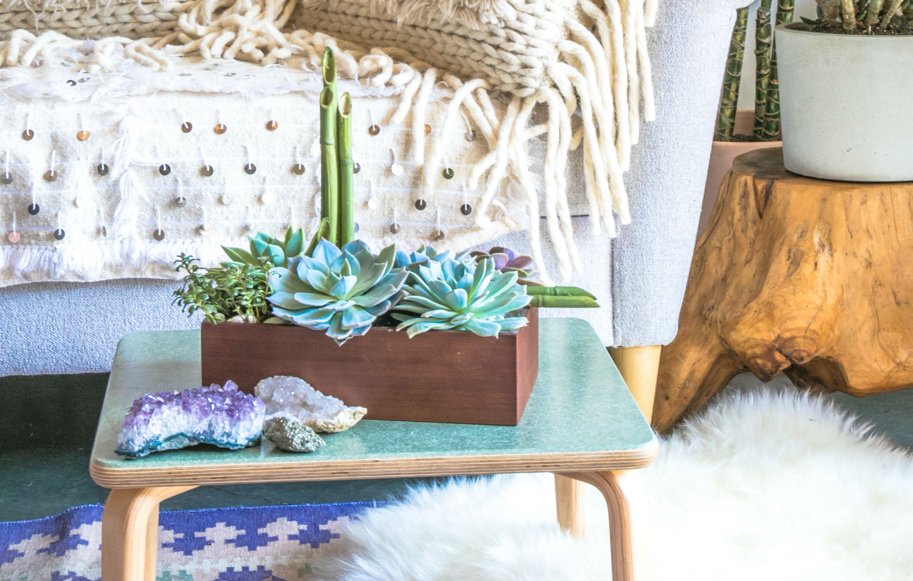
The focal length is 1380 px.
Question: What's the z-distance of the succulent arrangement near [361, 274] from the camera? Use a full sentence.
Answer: Relative to the camera, the succulent arrangement near [361, 274] sits at a depth of 4 ft.

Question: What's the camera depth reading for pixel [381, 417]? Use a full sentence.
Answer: The range from the camera to pixel [381, 417] is 4 ft.

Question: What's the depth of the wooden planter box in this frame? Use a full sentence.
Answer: The distance from the camera to the wooden planter box comes out to 4 ft.

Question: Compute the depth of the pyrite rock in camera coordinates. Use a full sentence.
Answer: Seen from the camera, the pyrite rock lies at a depth of 4 ft.

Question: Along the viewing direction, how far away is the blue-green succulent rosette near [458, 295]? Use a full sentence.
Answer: From the lens, the blue-green succulent rosette near [458, 295] is about 4 ft away.

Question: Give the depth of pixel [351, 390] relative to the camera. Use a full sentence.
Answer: From the viewpoint of this photo, pixel [351, 390] is 4 ft away.

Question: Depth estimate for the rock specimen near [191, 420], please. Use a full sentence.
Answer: The image puts the rock specimen near [191, 420] at a depth of 4 ft.

